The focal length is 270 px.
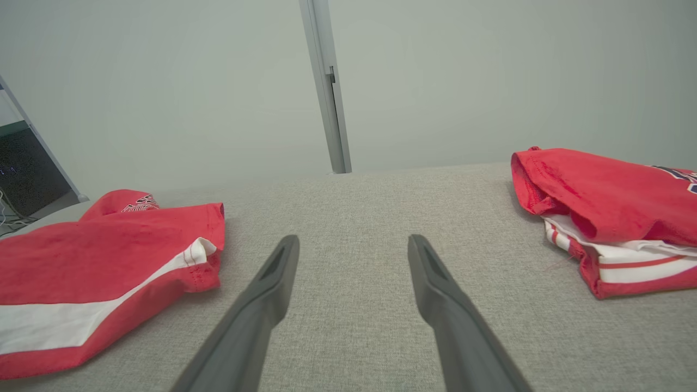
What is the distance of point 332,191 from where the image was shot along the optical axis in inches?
14.44

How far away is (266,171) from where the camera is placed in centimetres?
80.1

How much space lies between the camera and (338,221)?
0.966 ft

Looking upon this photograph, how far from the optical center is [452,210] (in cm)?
28.6

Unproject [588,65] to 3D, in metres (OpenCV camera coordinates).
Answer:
(0.489, -0.313, 0.519)

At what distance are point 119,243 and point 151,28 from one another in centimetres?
65.6

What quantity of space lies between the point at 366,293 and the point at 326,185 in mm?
216

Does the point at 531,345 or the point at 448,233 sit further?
the point at 448,233

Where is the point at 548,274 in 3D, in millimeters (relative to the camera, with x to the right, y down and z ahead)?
(151, 41, 198)

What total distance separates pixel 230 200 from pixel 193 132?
50.4 centimetres

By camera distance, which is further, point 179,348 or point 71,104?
point 71,104

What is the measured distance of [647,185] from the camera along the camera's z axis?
0.767 feet

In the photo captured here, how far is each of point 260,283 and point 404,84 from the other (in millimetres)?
637

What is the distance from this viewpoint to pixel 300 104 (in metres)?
0.682

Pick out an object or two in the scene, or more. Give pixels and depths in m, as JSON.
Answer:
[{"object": "garment", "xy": [98, 245], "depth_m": 0.242}]

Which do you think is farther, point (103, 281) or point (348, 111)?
point (348, 111)

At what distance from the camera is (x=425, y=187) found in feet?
1.135

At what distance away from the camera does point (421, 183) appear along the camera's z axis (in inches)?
14.11
